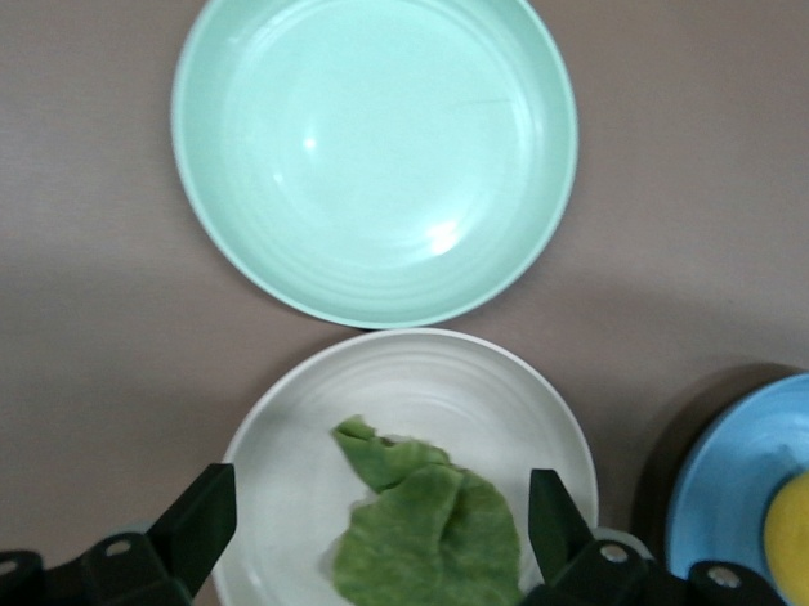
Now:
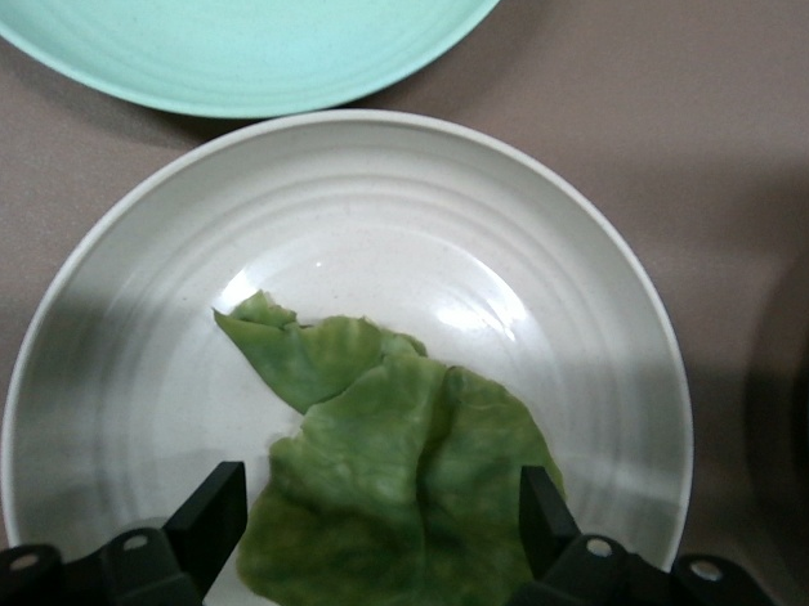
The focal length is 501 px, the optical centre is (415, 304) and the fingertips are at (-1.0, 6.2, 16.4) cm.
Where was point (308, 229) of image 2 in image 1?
[390, 381]
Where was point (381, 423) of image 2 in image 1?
[425, 506]
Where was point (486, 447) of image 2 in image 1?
[480, 521]
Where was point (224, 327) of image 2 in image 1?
[336, 438]
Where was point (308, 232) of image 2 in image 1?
[390, 382]
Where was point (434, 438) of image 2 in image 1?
[452, 514]
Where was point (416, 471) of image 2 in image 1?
[441, 535]
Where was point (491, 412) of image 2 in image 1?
[484, 500]
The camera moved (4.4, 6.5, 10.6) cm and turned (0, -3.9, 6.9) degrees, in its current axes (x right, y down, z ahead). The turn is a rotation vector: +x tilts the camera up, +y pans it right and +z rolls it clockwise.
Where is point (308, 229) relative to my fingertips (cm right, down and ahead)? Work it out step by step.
Match in image 1: (390, 381)
Lens distortion: small
Corrected for the turn = (390, 381) rotated by (0, 3.9, -6.9) degrees = (433, 381)
Shift in y = 381 - 229 = 152 px
Pixels from centre = 381 - 304 = 77 px
Depth = (focal length · move down - pixels from centre · move ahead) / shift = (501 · 6.5 - 77 · 10.6) / 152 = (3256.5 - 816.2) / 152 = 2440.3 / 152 = 16.1 cm
Right of the camera = (x - centre x) · depth / focal length = (308 - 415) · 16.1 / 501 = -3.4 cm
Down from the camera = (y - centre y) · depth / focal length = (229 - 304) · 16.1 / 501 = -2.4 cm
From the fingertips = (right, down, depth) - fingertips = (-3.4, -2.4, 16.1) - (-1.0, 6.2, 16.4) = (-2.4, -8.6, -0.3) cm
Between the fingers? no
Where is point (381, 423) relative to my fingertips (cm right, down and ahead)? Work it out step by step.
Match in image 1: (425, 506)
Lens distortion: small
Corrected for the turn = (425, 506) rotated by (0, 3.9, -6.9) degrees = (484, 502)
Shift in x = 484 - 381 = 103 px
Pixels from centre = 484 - 415 = 69 px
Depth = (focal length · move right - pixels from centre · move ahead) / shift = (501 · 4.4 - 69 · 10.6) / 103 = (2204.4 - 731.4) / 103 = 1473 / 103 = 14.3 cm
Right of the camera = (x - centre x) · depth / focal length = (381 - 415) · 14.3 / 501 = -1.0 cm
Down from the camera = (y - centre y) · depth / focal length = (423 - 304) · 14.3 / 501 = 3.4 cm
From the fingertips = (right, down, depth) - fingertips = (-1.0, 3.4, 14.3) - (-1.0, 6.2, 16.4) = (0.0, -2.8, -2.1) cm
Between the fingers? no
